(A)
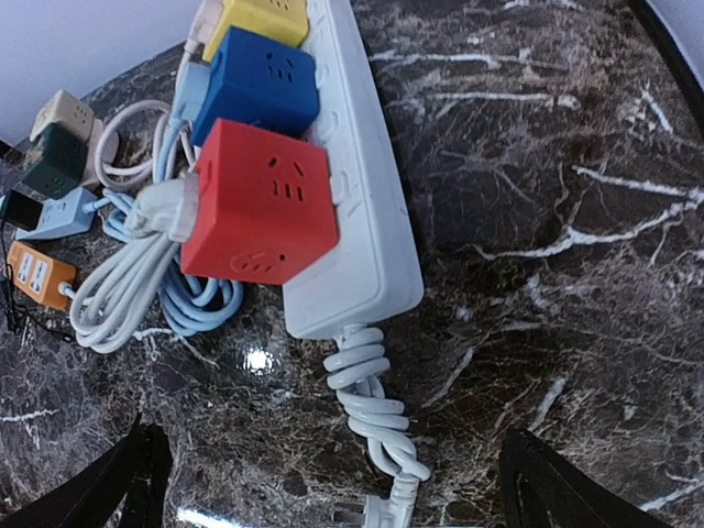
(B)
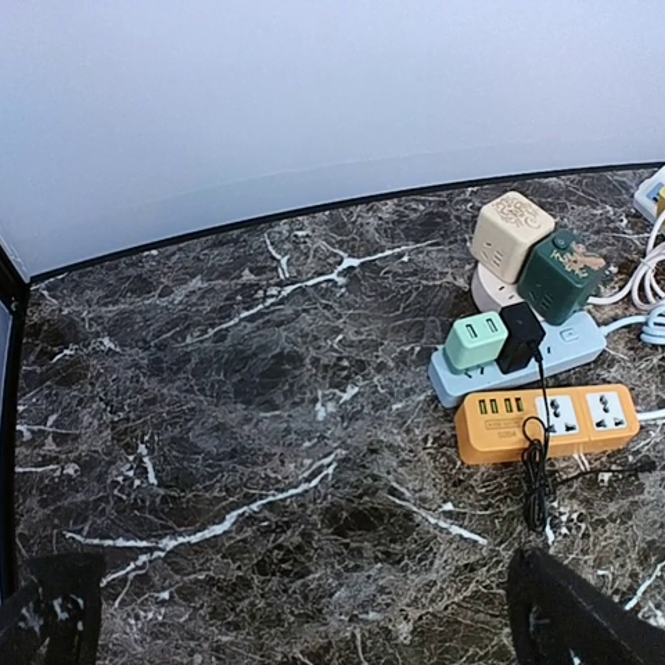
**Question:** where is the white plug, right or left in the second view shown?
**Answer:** Right.

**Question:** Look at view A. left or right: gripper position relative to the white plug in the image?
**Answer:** Right.

